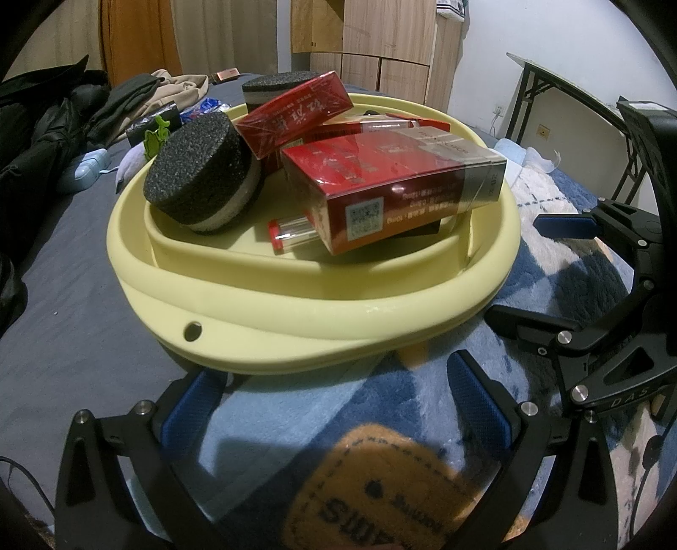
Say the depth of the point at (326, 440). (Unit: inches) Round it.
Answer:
3 inches
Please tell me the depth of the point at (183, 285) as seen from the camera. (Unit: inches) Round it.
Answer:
3 inches
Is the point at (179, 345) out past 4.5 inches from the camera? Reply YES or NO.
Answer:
NO
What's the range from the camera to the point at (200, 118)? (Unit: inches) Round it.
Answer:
5 inches
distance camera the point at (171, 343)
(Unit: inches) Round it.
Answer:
3 inches
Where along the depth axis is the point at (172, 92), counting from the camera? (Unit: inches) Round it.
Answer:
11 inches
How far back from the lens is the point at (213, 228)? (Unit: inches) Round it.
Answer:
5 inches
